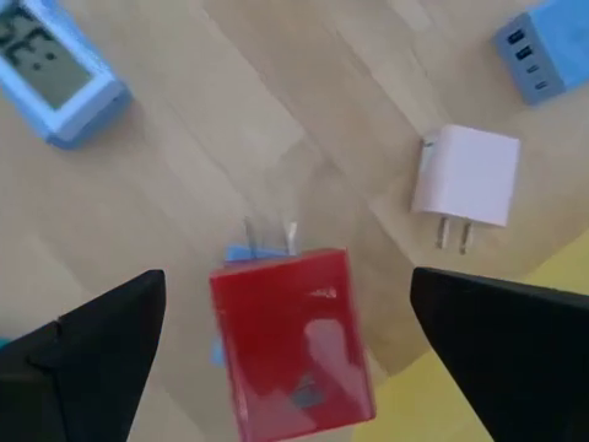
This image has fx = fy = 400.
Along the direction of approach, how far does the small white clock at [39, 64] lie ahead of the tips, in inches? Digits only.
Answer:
3.2
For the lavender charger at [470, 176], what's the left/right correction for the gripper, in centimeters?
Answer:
9.0 right
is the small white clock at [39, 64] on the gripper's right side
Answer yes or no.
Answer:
No.
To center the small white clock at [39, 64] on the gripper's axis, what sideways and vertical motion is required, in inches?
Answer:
4.0 left / 2.3 up
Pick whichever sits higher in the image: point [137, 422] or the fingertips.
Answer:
The fingertips.
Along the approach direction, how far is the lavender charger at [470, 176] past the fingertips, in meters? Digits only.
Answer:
0.087
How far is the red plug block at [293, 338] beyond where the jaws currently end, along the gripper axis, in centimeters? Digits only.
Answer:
0.9
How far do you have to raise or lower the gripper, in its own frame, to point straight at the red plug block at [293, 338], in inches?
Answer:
0.9 down
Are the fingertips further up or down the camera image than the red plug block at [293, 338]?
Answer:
Up.
